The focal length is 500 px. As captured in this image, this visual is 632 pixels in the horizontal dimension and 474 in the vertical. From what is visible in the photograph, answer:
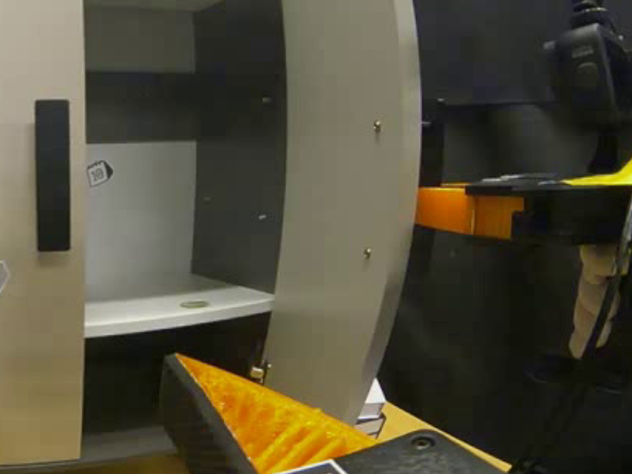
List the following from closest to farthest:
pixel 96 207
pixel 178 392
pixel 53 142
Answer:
pixel 178 392
pixel 53 142
pixel 96 207

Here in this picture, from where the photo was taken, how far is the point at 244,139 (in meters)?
0.64

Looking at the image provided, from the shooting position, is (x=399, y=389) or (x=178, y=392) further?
(x=399, y=389)

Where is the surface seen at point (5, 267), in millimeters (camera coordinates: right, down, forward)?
(-268, 39, 374)

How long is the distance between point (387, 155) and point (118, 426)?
555 mm

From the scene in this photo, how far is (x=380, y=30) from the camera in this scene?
1.194 ft

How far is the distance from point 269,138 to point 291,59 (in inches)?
4.81

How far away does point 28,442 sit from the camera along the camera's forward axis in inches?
17.70

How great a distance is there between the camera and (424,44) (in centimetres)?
117.1

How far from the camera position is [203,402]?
0.424 feet

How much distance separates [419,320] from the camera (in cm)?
127.8

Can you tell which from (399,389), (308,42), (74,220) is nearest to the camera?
(74,220)

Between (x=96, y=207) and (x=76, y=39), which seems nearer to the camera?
(x=76, y=39)

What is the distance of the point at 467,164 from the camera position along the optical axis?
1022mm

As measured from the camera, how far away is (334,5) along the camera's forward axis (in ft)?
1.35

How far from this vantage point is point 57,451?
47.9 centimetres

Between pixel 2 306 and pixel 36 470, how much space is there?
0.27 meters

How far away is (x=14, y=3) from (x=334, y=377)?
478mm

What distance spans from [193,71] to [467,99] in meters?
0.69

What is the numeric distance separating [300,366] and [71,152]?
1.116 ft

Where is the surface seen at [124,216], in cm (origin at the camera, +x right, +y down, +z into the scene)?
(-29.5, -3.4, 72.3)

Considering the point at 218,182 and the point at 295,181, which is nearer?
the point at 295,181

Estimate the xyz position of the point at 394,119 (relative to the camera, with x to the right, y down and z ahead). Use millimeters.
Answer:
(65, -94, 371)
